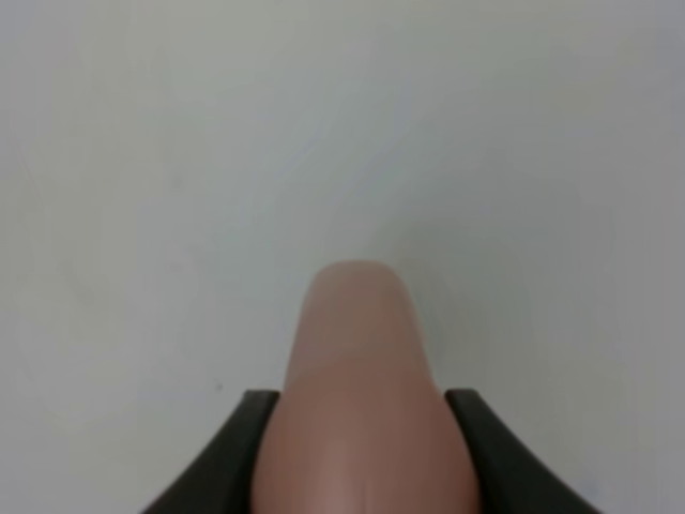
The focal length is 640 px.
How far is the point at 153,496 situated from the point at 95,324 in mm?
65

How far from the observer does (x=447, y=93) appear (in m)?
0.202

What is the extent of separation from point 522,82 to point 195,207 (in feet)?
0.363

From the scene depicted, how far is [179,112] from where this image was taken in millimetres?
203

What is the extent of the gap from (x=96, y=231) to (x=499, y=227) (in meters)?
0.131

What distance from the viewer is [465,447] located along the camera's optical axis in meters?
0.097

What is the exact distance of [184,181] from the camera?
0.208 metres

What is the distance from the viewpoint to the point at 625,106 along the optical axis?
203 millimetres

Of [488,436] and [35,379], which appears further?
[35,379]

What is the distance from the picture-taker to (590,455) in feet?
0.749

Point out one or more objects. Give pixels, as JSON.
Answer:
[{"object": "pink bottle", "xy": [359, 343]}]

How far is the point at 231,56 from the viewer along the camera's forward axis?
200 mm

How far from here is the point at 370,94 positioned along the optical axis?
0.202 m

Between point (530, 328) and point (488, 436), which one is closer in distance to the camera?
point (488, 436)

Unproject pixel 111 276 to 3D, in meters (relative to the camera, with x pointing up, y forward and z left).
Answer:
(-0.005, 0.214, 0.076)

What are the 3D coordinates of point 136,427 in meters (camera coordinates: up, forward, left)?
(-0.057, 0.224, 0.071)

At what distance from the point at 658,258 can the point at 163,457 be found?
181 mm
